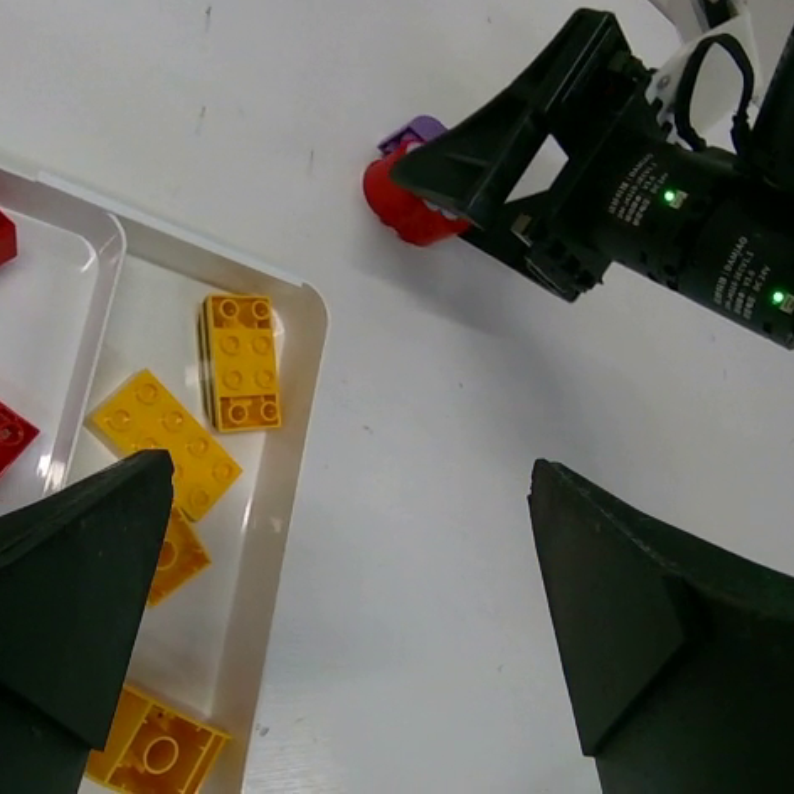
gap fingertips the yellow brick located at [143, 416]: 16 cm
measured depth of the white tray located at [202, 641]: 30 cm
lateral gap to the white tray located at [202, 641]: left by 7 cm
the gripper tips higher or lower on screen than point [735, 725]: higher
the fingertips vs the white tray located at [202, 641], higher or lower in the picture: higher
